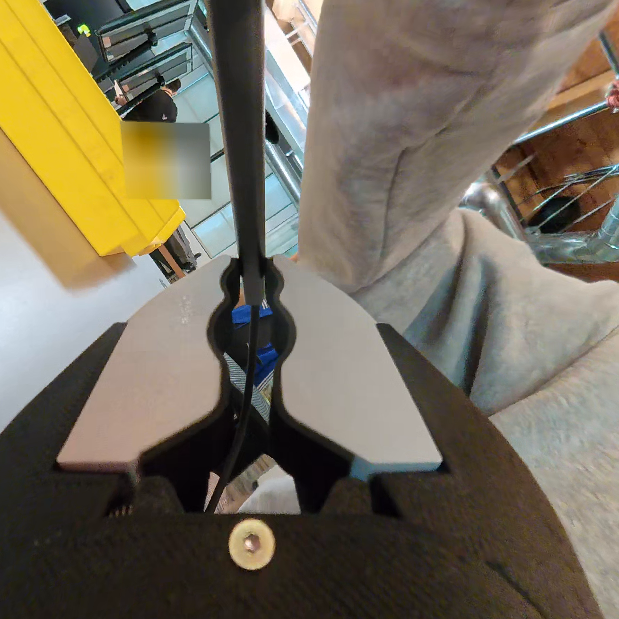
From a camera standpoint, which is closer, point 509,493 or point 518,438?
point 509,493

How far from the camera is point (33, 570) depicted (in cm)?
4.5

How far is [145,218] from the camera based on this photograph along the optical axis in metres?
0.37

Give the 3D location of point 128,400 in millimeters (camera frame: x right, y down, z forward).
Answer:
(-36, 17, 71)

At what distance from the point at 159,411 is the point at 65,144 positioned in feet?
1.28

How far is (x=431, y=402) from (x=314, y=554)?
38 mm

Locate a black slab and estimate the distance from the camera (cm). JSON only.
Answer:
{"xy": [236, 67], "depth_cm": 6.7}

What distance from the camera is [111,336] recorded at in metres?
0.09

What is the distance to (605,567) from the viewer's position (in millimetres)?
221

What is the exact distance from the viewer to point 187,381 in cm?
7.6

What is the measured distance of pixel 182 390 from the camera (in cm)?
7.5

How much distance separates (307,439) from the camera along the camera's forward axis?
70mm

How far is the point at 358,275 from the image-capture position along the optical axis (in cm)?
25.4

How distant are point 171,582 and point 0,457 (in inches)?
1.51

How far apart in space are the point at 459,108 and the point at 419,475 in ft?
0.44

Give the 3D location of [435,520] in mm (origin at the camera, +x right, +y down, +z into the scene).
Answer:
(17, 30, 61)
